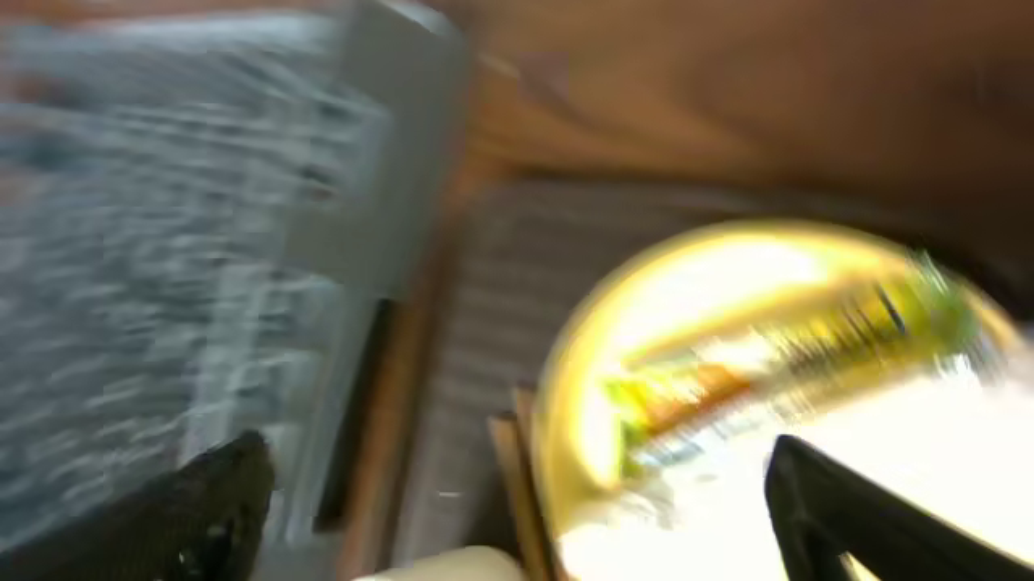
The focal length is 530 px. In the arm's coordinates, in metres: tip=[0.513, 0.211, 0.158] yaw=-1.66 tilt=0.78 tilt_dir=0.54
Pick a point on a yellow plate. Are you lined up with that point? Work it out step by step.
Yellow plate: pixel (737, 265)
Spot straight below the gripper: (691, 423)
Gap right in the image ≈ 0.023 m
Gap up in the image ≈ 0.066 m
Image right, in the arm's axes = (cos(yaw), sin(yaw)) = (cos(-1.66), sin(-1.66)) = (-0.089, -0.996)
Image up, in the arm's axes = (-sin(yaw), cos(yaw)) = (0.996, -0.089)
Move = gap right · image right + gap up · image up = 0.023 · (-0.089, -0.996) + 0.066 · (0.996, -0.089) = (0.064, -0.029) m
New position = tip + move = (0.513, 0.211) + (0.064, -0.029) = (0.577, 0.182) m
Distance to move = √(0.064² + (-0.029)²) = 0.070 m
Lined up (within 0.02 m)? 0.070 ≥ 0.02, so no
